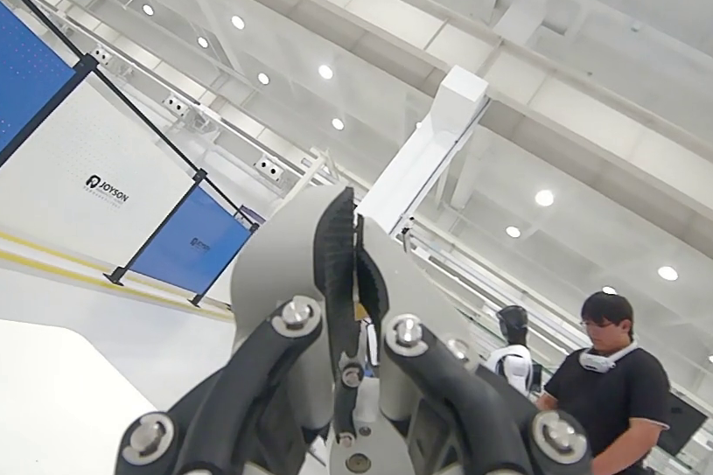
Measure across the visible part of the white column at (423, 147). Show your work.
Physical span ≈ 75.1 cm
Edge pixels: (409, 138), (447, 163)
Span in pixels = √((447 − 409)² + (163 − 138)²) = 45 px
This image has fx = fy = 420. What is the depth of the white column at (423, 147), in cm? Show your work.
Distance = focal length × physical span ÷ span in pixels = 420 × 75.1 ÷ 45 = 700.9 cm
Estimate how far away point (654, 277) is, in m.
7.758
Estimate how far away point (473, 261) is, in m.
8.370
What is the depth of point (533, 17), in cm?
704.0
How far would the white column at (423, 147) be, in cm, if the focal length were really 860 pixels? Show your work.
Distance = focal length × physical span ÷ span in pixels = 860 × 75.1 ÷ 45 = 1435.2 cm
